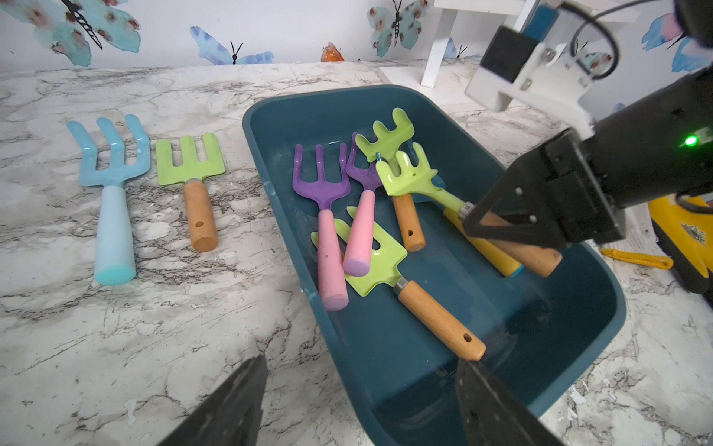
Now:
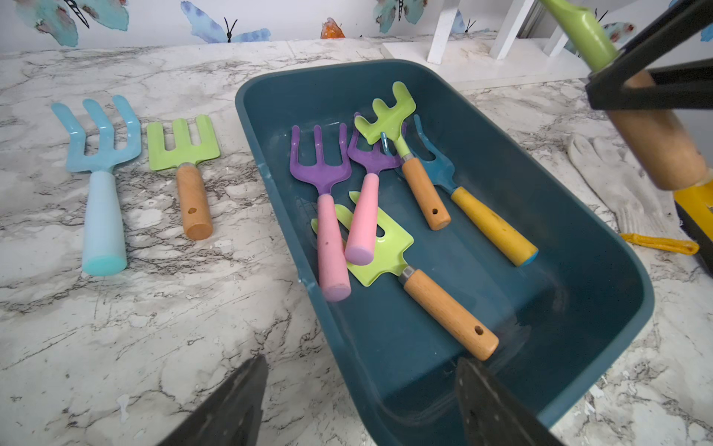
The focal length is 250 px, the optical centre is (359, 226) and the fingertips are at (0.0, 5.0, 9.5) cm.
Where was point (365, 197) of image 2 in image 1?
[362, 212]
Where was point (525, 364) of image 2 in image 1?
[511, 370]
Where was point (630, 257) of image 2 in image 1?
[604, 270]
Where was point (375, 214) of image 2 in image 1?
[371, 228]
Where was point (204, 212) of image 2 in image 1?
[211, 226]
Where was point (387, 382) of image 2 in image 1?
[382, 388]
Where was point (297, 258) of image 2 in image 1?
[299, 269]
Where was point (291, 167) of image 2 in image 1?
[294, 184]
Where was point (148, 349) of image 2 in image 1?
[155, 356]
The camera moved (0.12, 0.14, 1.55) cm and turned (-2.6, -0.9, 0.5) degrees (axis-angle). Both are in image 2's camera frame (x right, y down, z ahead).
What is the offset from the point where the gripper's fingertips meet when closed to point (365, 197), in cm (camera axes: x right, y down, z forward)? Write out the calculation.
In image 1: (362, 212)
Lens distortion: small
With the camera's turn undone = (362, 212) rotated by (2.6, 0.9, -0.5) degrees = (366, 201)
Parallax in y = 201 - 197 = 4 px, too small to triangulate
Estimated depth ≈ 23.8 cm
Right of the camera ≈ 0.5 cm
Down from the camera ≈ -2.6 cm
From the fingertips = (right, down, depth) - fingertips = (0.5, -2.6, 23.8) - (0.0, 5.0, 9.5) = (0.5, -7.6, 14.3) cm
If I closed now, would that point be between the fingertips? no
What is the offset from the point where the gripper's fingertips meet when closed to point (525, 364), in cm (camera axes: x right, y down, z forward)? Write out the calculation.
In image 1: (511, 370)
Lens distortion: small
With the camera's turn undone = (511, 370) rotated by (2.6, 0.9, -0.5) degrees = (514, 355)
Parallax in x = 514 - 525 = -11 px
Pixels from centre = 514 - 359 = 155 px
Depth = (focal length * move right - pixels from centre * move ahead) / parallax = (250 * 0.12 - 155 * 1.55) / (-11) = (30 - 240.25) / (-11) = -210.25 / (-11) = 19.1 cm
Right of the camera ≈ 12.6 cm
Down from the camera ≈ 9.8 cm
From the fingertips = (right, down, depth) - fingertips = (12.6, 9.8, 19.1) - (0.0, 5.0, 9.5) = (12.6, 4.8, 9.6) cm
If I closed now, would that point be between the fingertips? no
